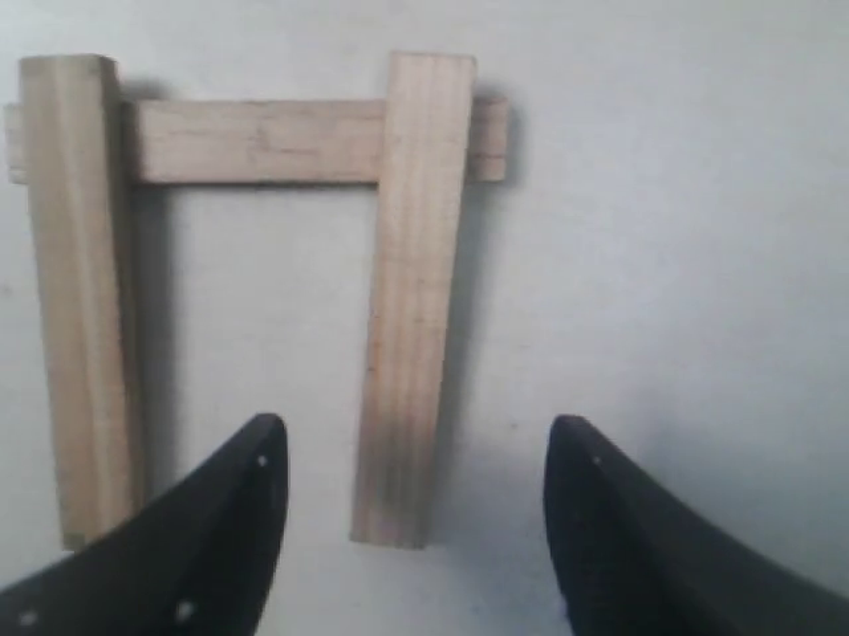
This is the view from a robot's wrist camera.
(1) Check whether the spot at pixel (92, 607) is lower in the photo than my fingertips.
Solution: Yes
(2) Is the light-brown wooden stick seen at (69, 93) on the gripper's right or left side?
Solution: Left
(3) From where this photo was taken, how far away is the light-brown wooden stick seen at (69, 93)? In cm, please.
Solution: 12.5 cm
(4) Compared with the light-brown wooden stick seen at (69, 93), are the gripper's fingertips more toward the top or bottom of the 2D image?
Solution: Bottom
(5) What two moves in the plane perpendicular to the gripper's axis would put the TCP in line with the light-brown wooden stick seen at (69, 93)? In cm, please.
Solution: 6.6 cm to the left / 6.3 cm up
